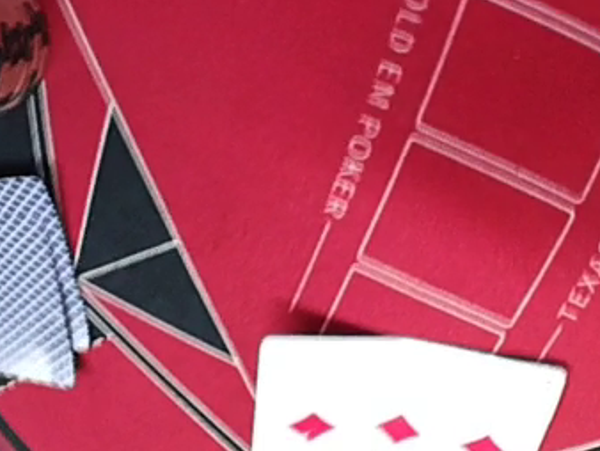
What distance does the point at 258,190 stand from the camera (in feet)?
0.510

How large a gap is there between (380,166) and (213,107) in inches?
1.74

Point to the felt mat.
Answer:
(219,4)

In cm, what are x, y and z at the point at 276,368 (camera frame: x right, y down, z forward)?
(-0.6, 3.9, 16.4)

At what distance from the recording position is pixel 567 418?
0.157 metres

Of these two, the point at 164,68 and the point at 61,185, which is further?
the point at 61,185

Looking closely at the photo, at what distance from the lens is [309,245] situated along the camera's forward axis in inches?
6.20

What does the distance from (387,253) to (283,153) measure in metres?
0.036

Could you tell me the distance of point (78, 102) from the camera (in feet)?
0.521

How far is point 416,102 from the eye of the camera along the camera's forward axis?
0.453 feet

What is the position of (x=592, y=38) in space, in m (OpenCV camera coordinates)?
(0.067, -0.041, 0.123)

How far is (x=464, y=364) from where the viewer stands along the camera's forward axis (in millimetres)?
157

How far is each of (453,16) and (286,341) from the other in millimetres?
93

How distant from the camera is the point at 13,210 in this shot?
173mm

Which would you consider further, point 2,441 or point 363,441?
point 2,441

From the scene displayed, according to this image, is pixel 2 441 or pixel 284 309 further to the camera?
pixel 2 441

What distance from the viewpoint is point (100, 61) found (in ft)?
0.503

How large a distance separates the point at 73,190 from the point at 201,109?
0.050 metres
